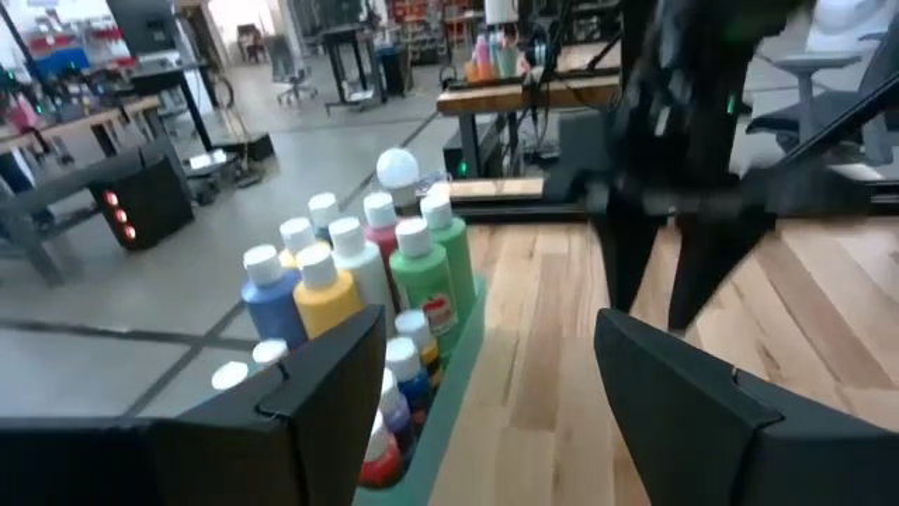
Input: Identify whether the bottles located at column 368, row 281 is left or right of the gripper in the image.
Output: Left.
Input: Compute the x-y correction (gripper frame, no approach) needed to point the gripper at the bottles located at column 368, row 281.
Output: 3.3 inches left; 3.9 inches down.
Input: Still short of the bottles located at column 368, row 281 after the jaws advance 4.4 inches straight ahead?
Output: Yep.
